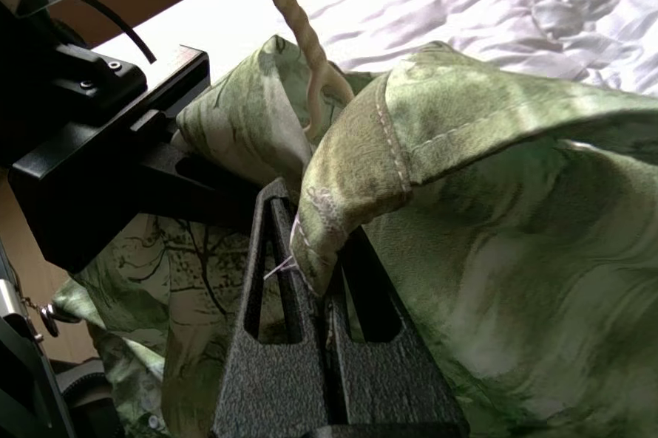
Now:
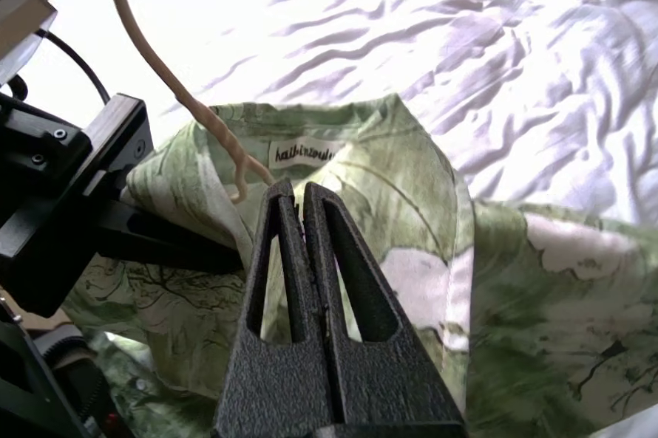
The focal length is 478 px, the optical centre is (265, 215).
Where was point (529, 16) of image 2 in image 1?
[617, 57]
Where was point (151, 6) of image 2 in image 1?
[214, 39]
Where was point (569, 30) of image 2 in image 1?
out of view
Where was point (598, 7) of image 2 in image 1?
out of view
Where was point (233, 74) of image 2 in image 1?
hidden
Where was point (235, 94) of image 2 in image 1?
hidden
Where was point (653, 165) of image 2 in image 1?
out of view
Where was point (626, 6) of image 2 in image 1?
out of view
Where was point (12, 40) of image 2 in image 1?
out of view
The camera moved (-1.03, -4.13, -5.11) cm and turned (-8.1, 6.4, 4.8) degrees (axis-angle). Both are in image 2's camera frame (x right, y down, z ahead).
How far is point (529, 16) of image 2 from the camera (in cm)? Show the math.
In image 1: (617, 57)
Lens distortion: small
Without the rotation = (617, 57) rotated by (8.1, -6.4, -4.8) degrees = (542, -35)
Disparity in y = -35 − 16 = -51 px
Pixels from centre = -35 − 215 = -250 px
Depth = (focal length × move down − pixels from centre × move ahead) ÷ disparity = (478 × (-4.13) − (-250) × (-5.11)) ÷ (-51) = (-1974.14 − 1277.5) ÷ (-51) = -3251.64 ÷ (-51) = 63.8 cm
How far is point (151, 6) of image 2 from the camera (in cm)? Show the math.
In image 1: (214, 39)
Lens distortion: small
Without the rotation = (214, 39) rotated by (8.1, -6.4, -4.8) degrees = (135, -39)
Disparity in y = -39 − 6 = -45 px
Pixels from centre = -39 − 215 = -254 px
Depth = (focal length × move down − pixels from centre × move ahead) ÷ disparity = (478 × (-4.13) − (-254) × (-5.11)) ÷ (-45) = (-1974.14 − 1297.94) ÷ (-45) = -3272.08 ÷ (-45) = 72.7 cm
